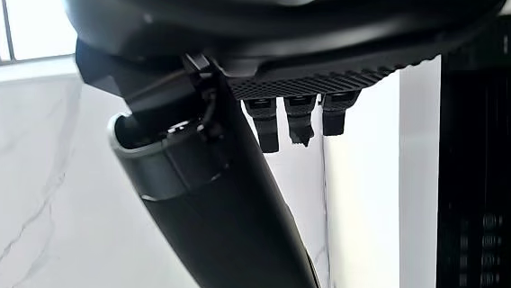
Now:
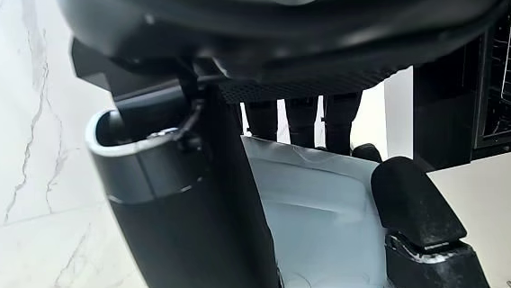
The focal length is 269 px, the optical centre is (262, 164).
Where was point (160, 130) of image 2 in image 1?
moved
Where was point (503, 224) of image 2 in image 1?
out of view
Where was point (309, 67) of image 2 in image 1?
on the gripper
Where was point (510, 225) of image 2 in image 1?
out of view
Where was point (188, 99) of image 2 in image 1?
on the gripper
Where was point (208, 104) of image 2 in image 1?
on the gripper
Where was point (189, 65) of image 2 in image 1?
on the gripper
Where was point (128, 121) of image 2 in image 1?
on the gripper
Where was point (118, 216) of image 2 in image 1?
on the gripper
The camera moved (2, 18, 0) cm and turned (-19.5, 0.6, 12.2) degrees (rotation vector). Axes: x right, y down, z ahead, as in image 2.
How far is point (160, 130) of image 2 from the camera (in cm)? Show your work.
Match in image 1: it moved, so can't triangulate
Depth by eye ≈ 6.7 cm
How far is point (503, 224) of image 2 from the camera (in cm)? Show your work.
Match in image 1: out of view, so can't triangulate
Depth by eye ≈ 53.7 cm
